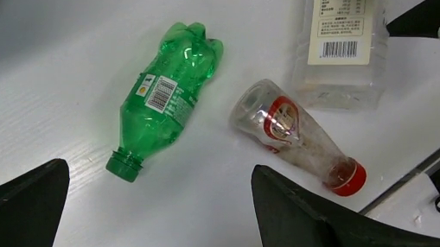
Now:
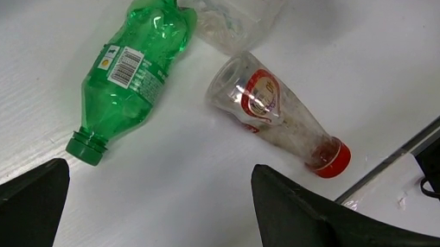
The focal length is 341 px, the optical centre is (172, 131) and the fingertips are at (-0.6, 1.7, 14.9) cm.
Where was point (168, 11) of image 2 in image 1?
[197, 43]
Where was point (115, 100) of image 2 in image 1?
[149, 123]
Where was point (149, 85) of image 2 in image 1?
[181, 109]
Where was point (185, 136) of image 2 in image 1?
[211, 155]
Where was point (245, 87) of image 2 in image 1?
[268, 112]
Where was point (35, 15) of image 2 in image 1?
[78, 47]
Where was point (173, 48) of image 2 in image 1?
[200, 75]
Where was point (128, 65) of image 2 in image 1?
[163, 92]
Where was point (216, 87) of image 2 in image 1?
[240, 112]
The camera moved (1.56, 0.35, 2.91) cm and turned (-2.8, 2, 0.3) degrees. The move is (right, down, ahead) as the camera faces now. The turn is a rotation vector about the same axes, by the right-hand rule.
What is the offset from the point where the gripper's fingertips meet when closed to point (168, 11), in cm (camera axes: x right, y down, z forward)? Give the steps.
Match in image 1: (197, 43)
Lens distortion: small
Corrected for the turn = (197, 43) rotated by (2.8, -2, -0.3) degrees = (185, 25)
Shift in x = 185 - 168 = 17 px
Pixels from centre = 185 - 172 = 13 px
Depth = (focal length * move right - pixels from centre * move ahead) / shift = (341 * 1.56 - 13 * 2.91) / 17 = (531.96 - 37.83) / 17 = 494.13 / 17 = 29.1 cm
Right of the camera = (x - centre x) * depth / focal length = (168 - 172) * 29.1 / 341 = -0.3 cm
Down from the camera = (y - centre y) * depth / focal length = (11 - 131) * 29.1 / 341 = -10.2 cm
Offset = (right, down, depth) - fingertips = (-0.3, -10.2, 29.1) - (-0.6, 1.7, 14.9) = (0.3, -11.9, 14.2) cm
Would closing now pinch that exact spot? no
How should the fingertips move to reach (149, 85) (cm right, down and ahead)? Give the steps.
Match in image 1: (181, 109)
Lens distortion: small
Corrected for the turn = (181, 109) rotated by (2.8, -2, -0.3) degrees = (169, 92)
Shift in x = 169 - 149 = 20 px
Pixels from centre = 169 - 172 = -3 px
Depth = (focal length * move right - pixels from centre * move ahead) / shift = (341 * 1.56 - (-3) * 2.91) / 20 = (531.96 - (-8.73)) / 20 = 540.69 / 20 = 27.0 cm
Right of the camera = (x - centre x) * depth / focal length = (149 - 172) * 27.0 / 341 = -1.8 cm
Down from the camera = (y - centre y) * depth / focal length = (85 - 131) * 27.0 / 341 = -3.6 cm
Offset = (right, down, depth) - fingertips = (-1.8, -3.6, 27.0) - (-0.6, 1.7, 14.9) = (-1.2, -5.3, 12.1) cm
Would closing now pinch that exact spot? no
